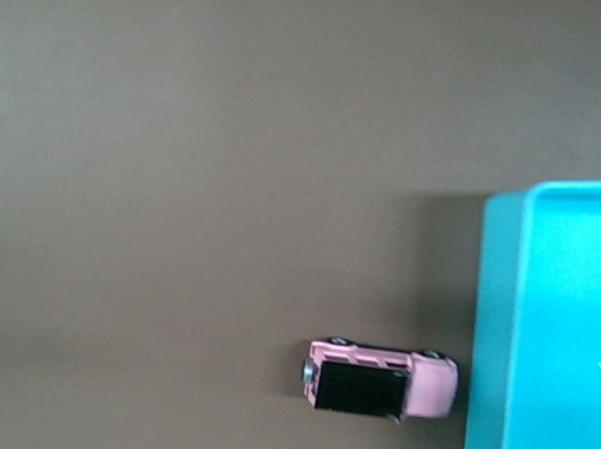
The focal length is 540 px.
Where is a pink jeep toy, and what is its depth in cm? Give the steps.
Pixel: (356, 379)
Edge pixels: (303, 370), (455, 391)
Span in pixels = √((455 - 303)² + (391 - 370)²) = 153 px
Actual span ≈ 12.2 cm
Distance = focal length · actual span / span in pixels = 540 · 12.2 / 153 = 43.1 cm
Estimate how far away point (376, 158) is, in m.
0.43
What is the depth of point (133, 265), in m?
0.45
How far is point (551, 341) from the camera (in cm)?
45.2
